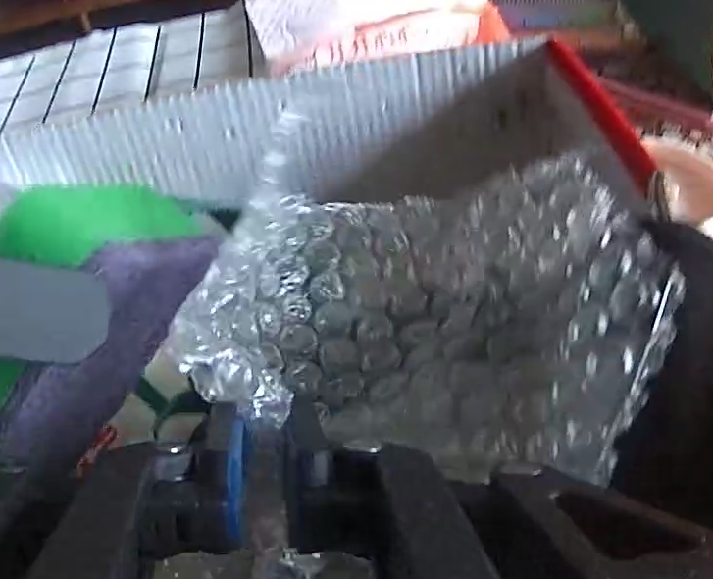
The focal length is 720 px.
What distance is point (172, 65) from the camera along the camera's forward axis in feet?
1.675

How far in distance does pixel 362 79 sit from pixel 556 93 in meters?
0.073

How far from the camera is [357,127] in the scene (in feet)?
0.898

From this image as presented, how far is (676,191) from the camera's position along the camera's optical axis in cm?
34.8

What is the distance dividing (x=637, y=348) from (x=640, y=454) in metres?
0.019

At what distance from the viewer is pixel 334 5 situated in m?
0.336

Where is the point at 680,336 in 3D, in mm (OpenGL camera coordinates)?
(61, -9, -129)

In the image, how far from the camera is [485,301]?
15.7 cm

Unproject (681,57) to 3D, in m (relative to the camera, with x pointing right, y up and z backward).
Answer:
(0.192, 0.129, -0.379)

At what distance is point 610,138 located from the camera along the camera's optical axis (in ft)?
0.709

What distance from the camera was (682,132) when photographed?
39.1 centimetres

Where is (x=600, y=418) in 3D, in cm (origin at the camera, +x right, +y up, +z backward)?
(4.2, -2.2, -12.0)

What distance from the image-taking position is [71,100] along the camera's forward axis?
0.495 metres

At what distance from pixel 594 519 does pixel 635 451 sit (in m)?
0.047

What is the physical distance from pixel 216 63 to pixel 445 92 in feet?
0.934

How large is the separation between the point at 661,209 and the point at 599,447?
99 millimetres

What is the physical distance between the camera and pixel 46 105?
1.630 ft
